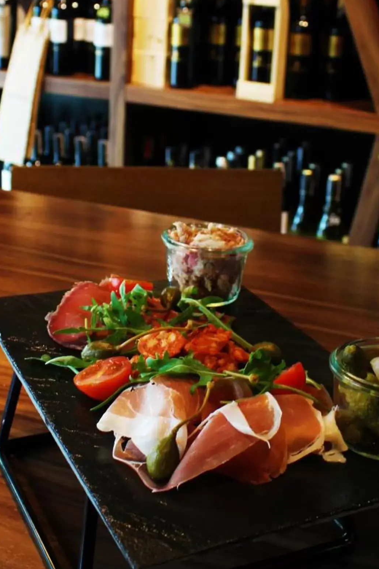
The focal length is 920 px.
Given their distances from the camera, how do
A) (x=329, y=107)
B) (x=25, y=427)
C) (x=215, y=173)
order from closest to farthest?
1. (x=25, y=427)
2. (x=215, y=173)
3. (x=329, y=107)

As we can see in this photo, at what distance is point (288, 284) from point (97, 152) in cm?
161

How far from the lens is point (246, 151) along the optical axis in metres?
2.53

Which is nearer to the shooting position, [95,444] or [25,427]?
[95,444]

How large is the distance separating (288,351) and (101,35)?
182 cm

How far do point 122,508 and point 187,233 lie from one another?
1.42 ft

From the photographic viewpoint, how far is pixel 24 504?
0.67 m

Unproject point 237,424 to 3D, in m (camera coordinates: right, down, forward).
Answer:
(0.03, 0.09, 0.59)

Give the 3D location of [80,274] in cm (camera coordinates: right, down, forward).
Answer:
(-13, -1, 113)

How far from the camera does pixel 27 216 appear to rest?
1367 mm

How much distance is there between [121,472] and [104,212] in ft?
2.81

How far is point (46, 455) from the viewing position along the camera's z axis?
75 centimetres

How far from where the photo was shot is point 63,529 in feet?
2.17

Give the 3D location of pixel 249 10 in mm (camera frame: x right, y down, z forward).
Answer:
(150, -676, 2225)

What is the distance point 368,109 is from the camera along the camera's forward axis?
2.22m

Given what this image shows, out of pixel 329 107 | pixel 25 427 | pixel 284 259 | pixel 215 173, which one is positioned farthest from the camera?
pixel 329 107

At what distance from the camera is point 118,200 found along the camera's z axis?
5.12 feet

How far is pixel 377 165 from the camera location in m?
2.14

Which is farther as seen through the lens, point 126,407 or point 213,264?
point 213,264

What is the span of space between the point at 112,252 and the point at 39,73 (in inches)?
54.8

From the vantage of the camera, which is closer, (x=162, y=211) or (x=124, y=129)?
(x=162, y=211)

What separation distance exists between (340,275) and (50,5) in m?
1.61

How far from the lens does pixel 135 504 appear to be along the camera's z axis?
0.56m
